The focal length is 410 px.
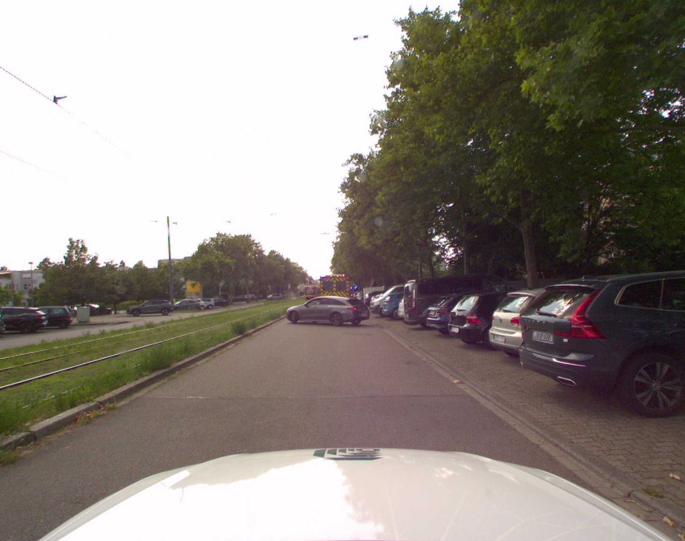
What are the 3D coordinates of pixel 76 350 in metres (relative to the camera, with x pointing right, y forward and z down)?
(-7.98, 12.10, 2.39)

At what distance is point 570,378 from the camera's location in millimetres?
4821

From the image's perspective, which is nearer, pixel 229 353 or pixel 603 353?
pixel 603 353

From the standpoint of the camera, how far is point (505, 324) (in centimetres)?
810

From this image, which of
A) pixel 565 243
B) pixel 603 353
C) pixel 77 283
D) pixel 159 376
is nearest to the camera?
pixel 603 353

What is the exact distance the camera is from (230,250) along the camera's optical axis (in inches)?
2894

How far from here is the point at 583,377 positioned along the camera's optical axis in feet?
15.7

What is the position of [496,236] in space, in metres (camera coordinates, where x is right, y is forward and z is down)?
(12.43, 33.14, -2.66)

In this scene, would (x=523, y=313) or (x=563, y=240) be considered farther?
(x=563, y=240)

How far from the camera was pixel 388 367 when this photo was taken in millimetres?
8475

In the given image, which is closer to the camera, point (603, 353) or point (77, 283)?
point (603, 353)

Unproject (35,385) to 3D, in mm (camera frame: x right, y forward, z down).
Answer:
(-5503, 7197, 2044)

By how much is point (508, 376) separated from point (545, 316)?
2.16 metres

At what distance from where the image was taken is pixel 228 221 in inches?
848

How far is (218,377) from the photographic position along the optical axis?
7.40 metres

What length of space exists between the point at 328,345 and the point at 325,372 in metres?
4.48

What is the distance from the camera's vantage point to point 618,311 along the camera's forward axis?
481 centimetres

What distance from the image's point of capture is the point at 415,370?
8.08m

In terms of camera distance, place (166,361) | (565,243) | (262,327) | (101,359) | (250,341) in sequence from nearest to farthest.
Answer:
(166,361)
(101,359)
(250,341)
(565,243)
(262,327)

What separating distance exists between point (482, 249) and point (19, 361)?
3347cm

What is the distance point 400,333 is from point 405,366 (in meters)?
7.13

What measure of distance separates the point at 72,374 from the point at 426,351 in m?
7.94

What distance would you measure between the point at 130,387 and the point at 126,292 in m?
47.1
